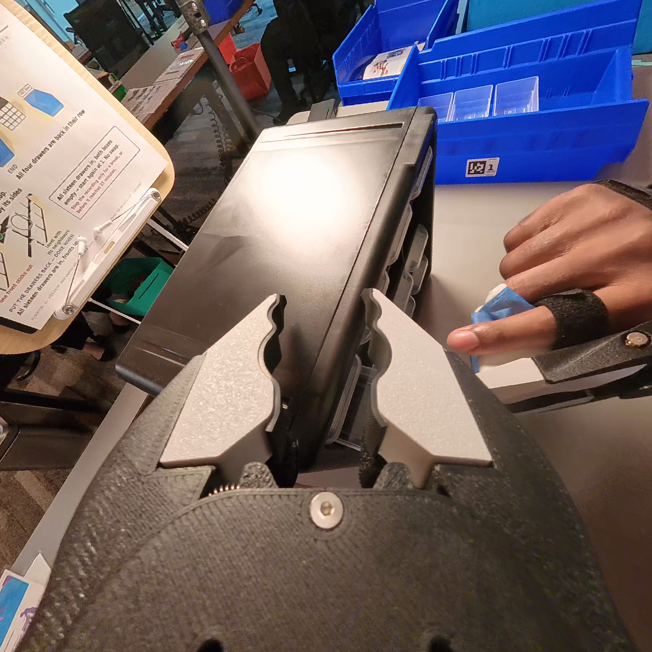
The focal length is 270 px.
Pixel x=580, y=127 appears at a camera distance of 31 cm.
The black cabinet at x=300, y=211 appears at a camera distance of 20 cm.
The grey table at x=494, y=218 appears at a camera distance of 39 cm.
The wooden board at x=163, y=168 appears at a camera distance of 40 cm.
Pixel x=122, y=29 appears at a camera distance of 247 cm.
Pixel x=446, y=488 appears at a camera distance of 6 cm.
